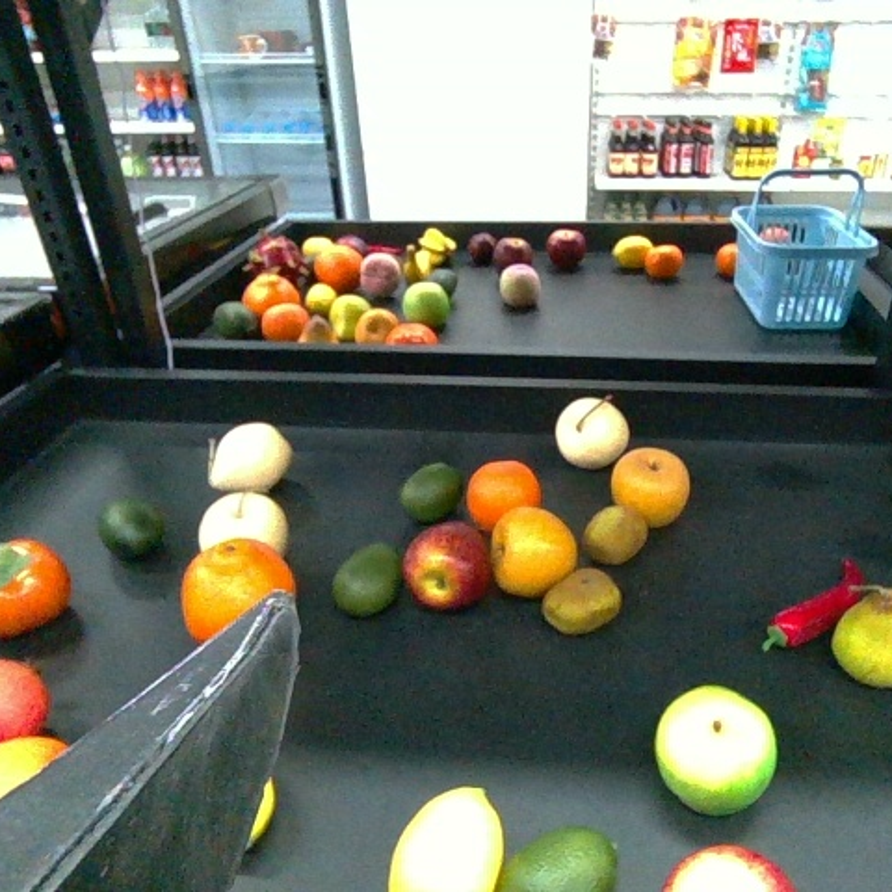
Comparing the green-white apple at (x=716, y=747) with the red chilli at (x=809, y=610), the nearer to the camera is the green-white apple.
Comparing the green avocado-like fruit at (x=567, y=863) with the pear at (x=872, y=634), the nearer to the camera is the green avocado-like fruit.
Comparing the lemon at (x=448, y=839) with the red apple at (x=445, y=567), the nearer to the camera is the lemon.
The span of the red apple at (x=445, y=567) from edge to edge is 7.9 cm.
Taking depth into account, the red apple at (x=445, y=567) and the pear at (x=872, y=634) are 36.0 cm apart.
